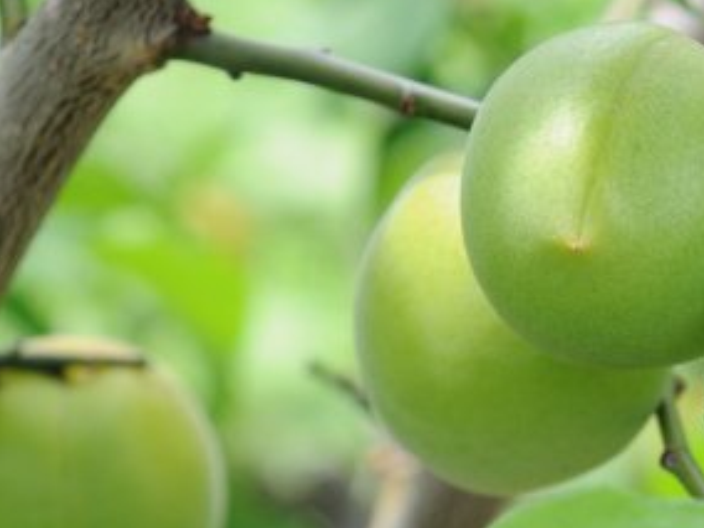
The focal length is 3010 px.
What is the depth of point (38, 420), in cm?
50.5
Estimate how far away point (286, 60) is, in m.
0.397
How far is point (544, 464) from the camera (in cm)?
43.0
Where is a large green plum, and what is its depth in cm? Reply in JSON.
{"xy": [625, 194], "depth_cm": 37.0}
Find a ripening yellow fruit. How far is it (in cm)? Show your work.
Location: (477, 363)
Edges: (368, 246), (578, 472)
Size in the image = √((578 − 368)² + (472 − 246)²) = 309 px
Physical size ≈ 4.3 cm
Depth = focal length × physical size / size in the image = 3010 × 4.3 / 309 = 41.9 cm
